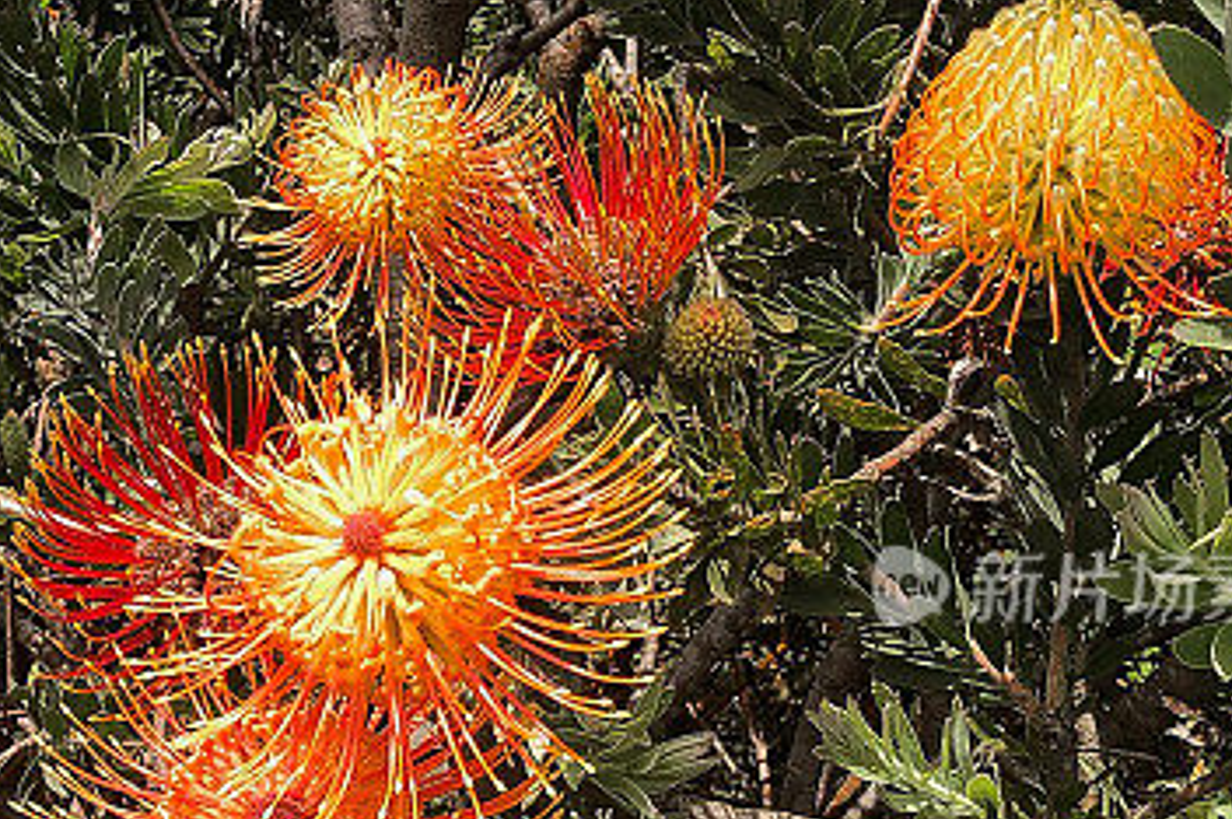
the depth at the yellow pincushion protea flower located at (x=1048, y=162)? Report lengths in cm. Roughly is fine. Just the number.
52

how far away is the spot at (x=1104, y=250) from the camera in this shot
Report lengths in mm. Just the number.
541

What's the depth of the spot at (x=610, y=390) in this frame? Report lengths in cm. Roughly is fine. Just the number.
64

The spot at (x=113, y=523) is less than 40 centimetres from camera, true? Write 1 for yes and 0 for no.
0

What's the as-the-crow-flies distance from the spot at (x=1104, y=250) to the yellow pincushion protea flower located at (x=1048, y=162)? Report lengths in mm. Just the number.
31

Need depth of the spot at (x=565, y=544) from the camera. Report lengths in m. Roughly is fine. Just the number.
0.54

